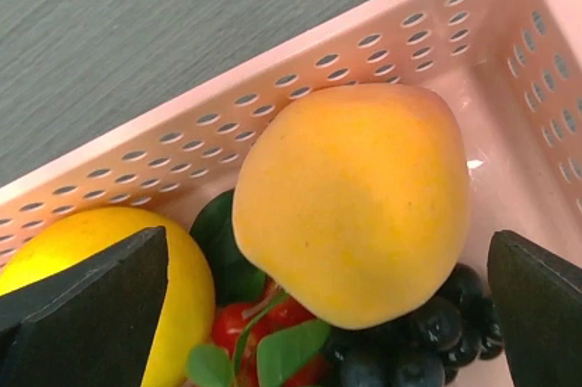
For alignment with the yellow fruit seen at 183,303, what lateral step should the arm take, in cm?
Roughly 5.3 cm to the left.
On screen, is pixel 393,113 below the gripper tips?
No.
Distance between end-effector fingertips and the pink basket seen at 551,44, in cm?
That's about 8.7 cm.
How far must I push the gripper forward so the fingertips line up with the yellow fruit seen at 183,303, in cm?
1.1 cm forward.
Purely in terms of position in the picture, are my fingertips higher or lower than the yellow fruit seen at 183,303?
The fingertips are higher in the picture.
